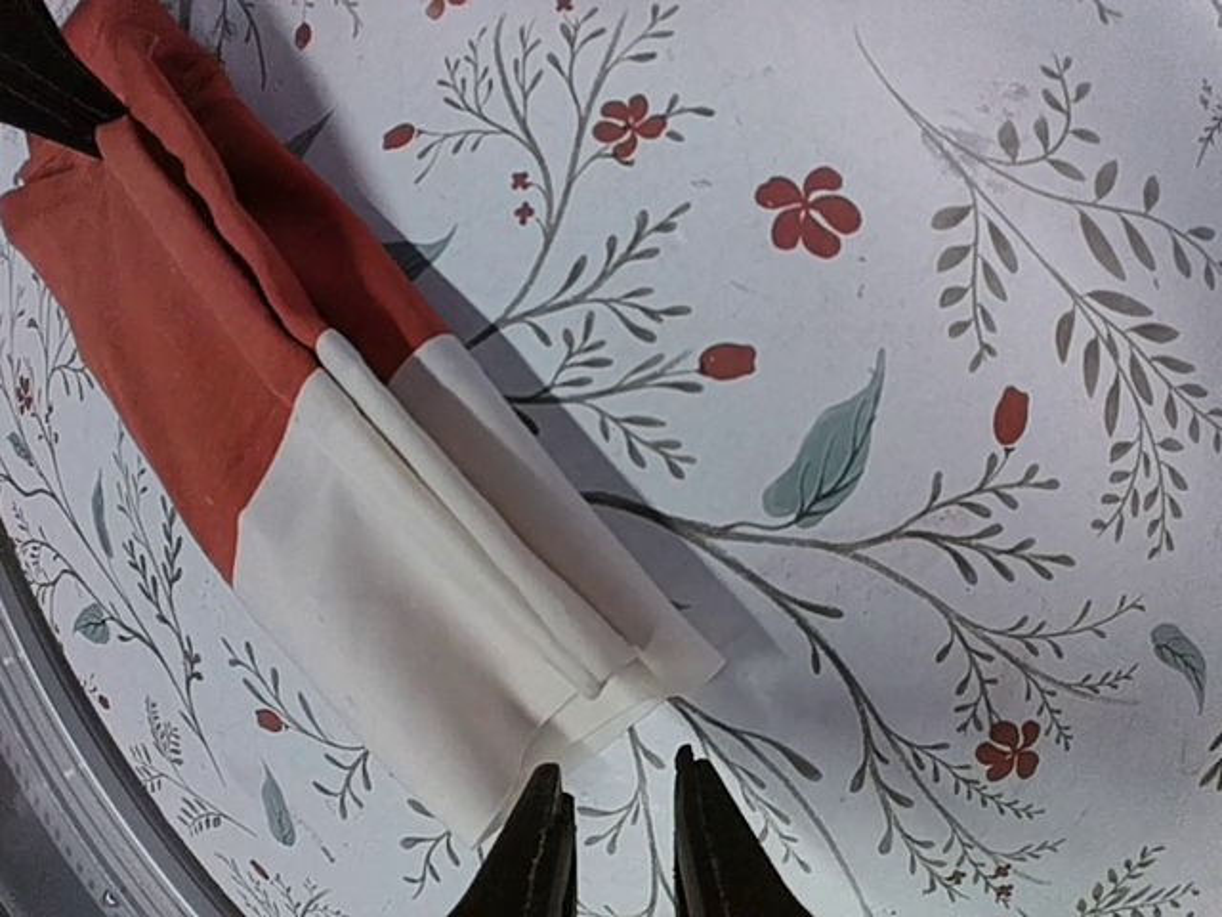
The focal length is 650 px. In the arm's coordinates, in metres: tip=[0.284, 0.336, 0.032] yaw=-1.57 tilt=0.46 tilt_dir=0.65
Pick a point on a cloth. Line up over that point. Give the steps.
Cloth: at (329, 440)
Going straight down, the gripper lands at: (659, 719)
Offset right in the picture ≈ -0.056 m
Offset up in the picture ≈ 0.054 m
Picture right, in the arm's axes = (cos(yaw), sin(yaw)) = (cos(-1.57), sin(-1.57)) = (0.001, -1.000)
Picture up, in the arm's axes = (-sin(yaw), cos(yaw)) = (1.000, 0.001)
Move = offset right × picture right + offset up × picture up = -0.056 × (0.001, -1.000) + 0.054 × (1.000, 0.001) = (0.054, 0.056) m
Target = tip + move = (0.284, 0.336) + (0.054, 0.056) = (0.338, 0.392) m
Distance to move = √(0.054² + 0.056²) = 0.078 m
Lined up to begin with (within 0.02 m)? 0.078 ≥ 0.02, so no
